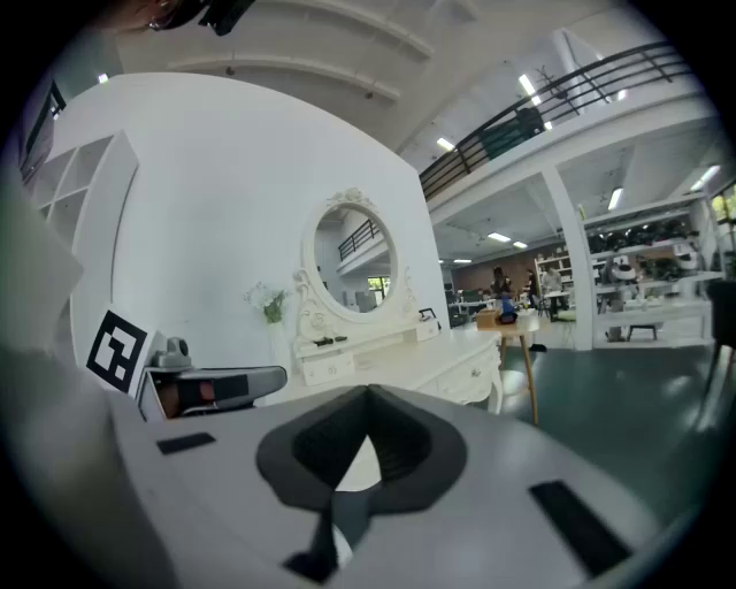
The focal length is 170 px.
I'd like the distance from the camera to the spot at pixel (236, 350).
Approximately 57.1 cm.
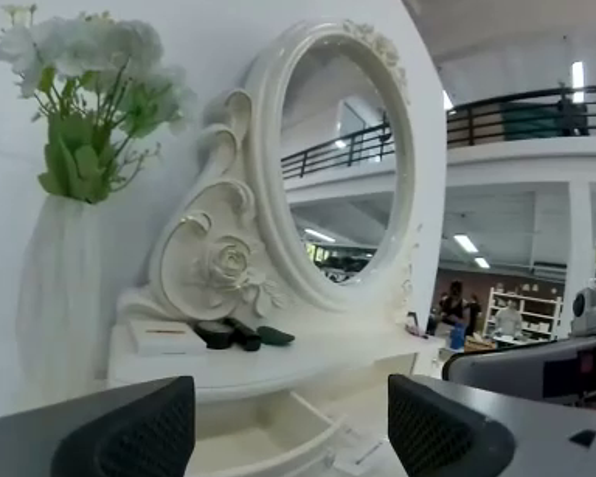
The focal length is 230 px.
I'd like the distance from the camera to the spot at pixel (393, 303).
Approximately 57.7 cm.
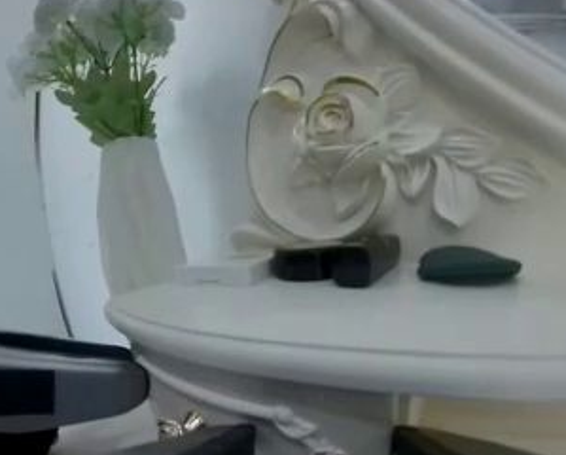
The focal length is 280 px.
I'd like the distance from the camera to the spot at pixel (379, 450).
Approximately 7.3 cm.
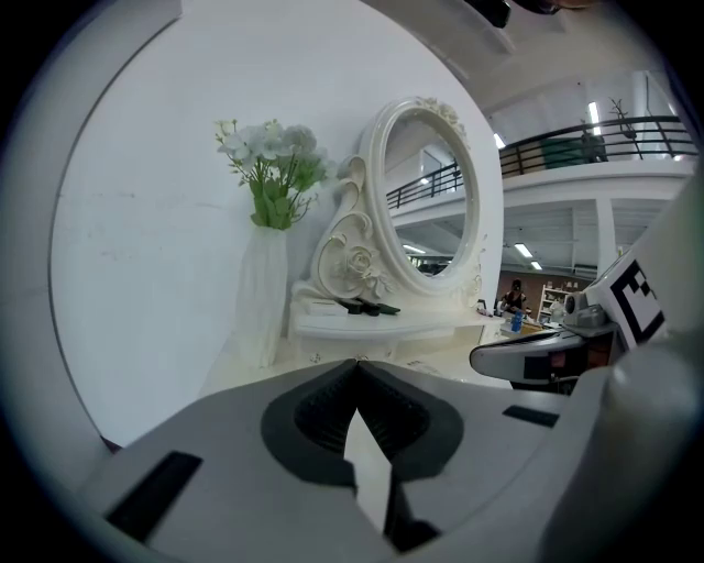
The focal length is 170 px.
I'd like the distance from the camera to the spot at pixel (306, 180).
Approximately 22.1 cm.
